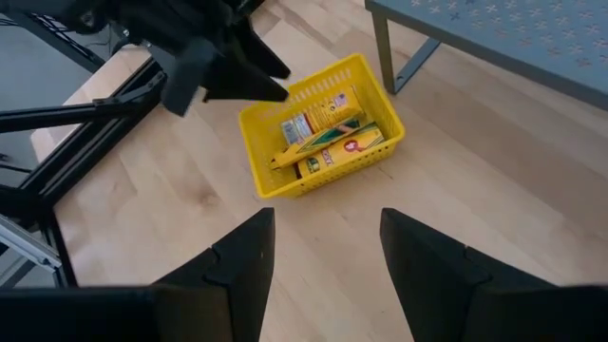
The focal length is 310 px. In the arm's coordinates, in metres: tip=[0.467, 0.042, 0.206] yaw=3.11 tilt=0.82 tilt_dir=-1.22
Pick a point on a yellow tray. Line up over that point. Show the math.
Yellow tray: at (319, 86)
Going straight down, the gripper lands at: (395, 267)
Gap right in the picture: about -0.060 m
Gap up in the picture: about 0.194 m
Picture right, in the arm's axes = (cos(yaw), sin(yaw)) = (cos(3.11), sin(3.11)) = (-1.000, 0.032)
Picture up, in the arm's axes = (-sin(yaw), cos(yaw)) = (-0.032, -1.000)
Move = gap right * picture right + gap up * picture up = -0.060 * (-1.000, 0.032) + 0.194 * (-0.032, -1.000) = (0.054, -0.196) m
Target = tip + move = (0.467, 0.042) + (0.054, -0.196) = (0.521, -0.154) m
Distance to move = sqrt(0.054^2 + (-0.196)^2) = 0.203 m
Already lined up (within 0.02 m)? 0.203 >= 0.02, so no
